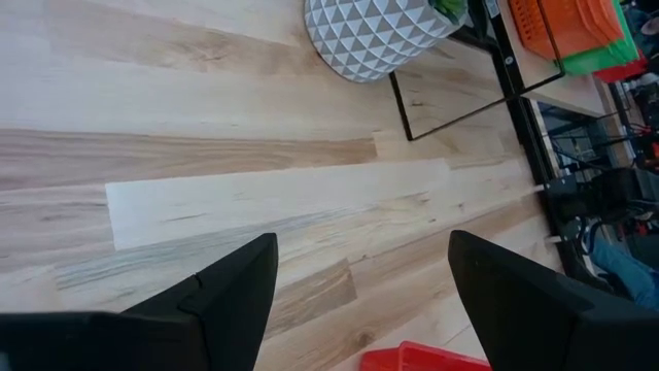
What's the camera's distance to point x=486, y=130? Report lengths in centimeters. 60.9cm.
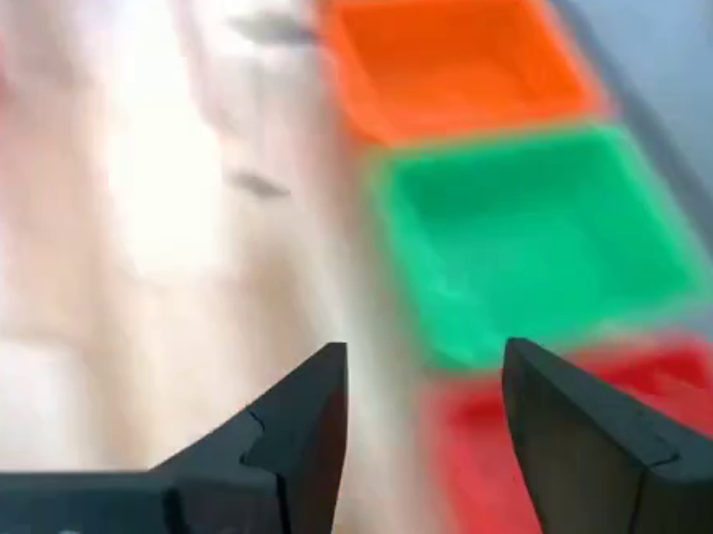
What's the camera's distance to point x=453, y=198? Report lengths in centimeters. 32.2cm.
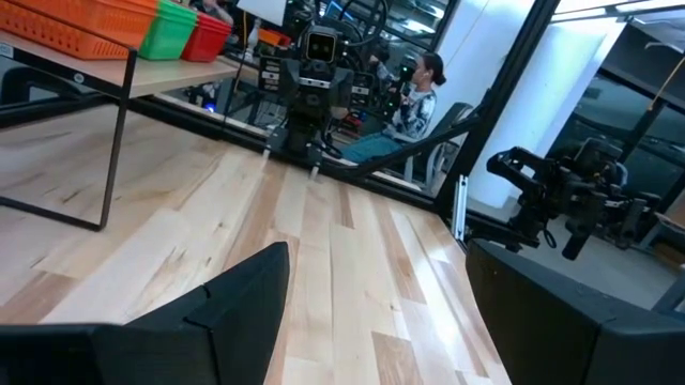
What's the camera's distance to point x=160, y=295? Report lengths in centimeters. 30.1cm.
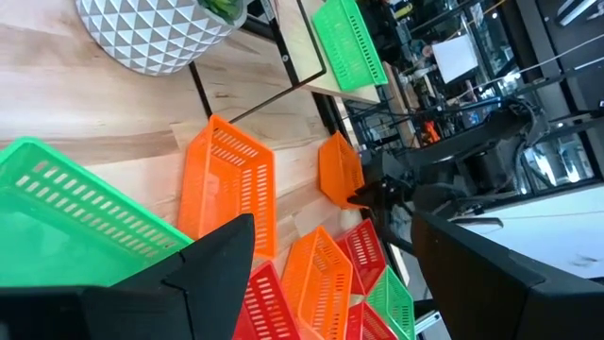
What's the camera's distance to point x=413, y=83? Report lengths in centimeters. 247.5cm.
